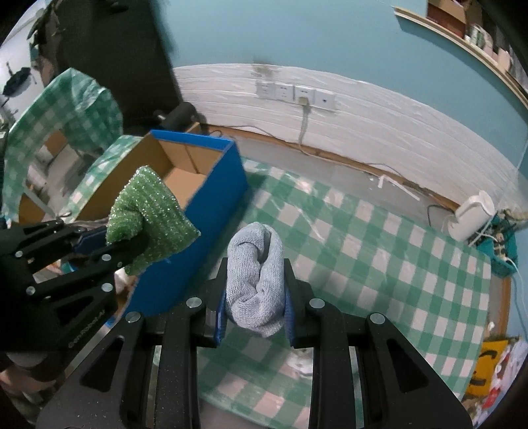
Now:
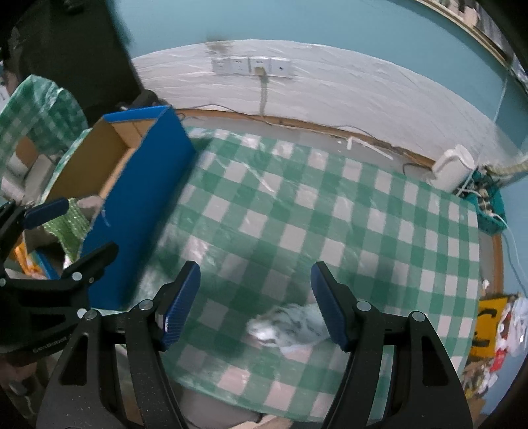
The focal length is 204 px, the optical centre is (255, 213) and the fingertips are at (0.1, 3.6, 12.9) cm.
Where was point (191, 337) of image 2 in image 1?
[233, 366]
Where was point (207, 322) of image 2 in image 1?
[250, 354]
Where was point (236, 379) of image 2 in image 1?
[271, 404]
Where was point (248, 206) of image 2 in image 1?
[299, 250]
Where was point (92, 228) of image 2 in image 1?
[152, 263]
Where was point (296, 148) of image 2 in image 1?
[346, 198]
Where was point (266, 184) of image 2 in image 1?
[316, 231]
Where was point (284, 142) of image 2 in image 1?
[335, 190]
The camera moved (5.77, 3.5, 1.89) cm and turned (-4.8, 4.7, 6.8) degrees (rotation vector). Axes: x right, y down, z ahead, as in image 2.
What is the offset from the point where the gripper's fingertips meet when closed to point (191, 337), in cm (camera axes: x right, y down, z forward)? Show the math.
Match in image 1: (233, 366)
Lens distortion: too large to triangulate
Depth by eye ≈ 21.7 cm
Right of the camera ≈ -8.2 cm
Down from the camera ≈ 15.8 cm
Offset = (right, down, depth) - fingertips = (-8.2, 15.8, 21.7) - (0.1, 3.6, 12.9) = (-8.3, 12.2, 8.8) cm
Between the fingers? no
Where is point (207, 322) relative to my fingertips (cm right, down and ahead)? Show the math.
Match in image 1: (250, 354)
Lens distortion: too large to triangulate
Depth by eye ≈ 22.9 cm
Right of the camera ≈ -6.2 cm
Down from the camera ≈ 13.8 cm
Offset = (right, down, depth) - fingertips = (-6.2, 13.8, 22.9) - (0.1, 3.6, 12.9) = (-6.3, 10.2, 10.0) cm
Between the fingers? no
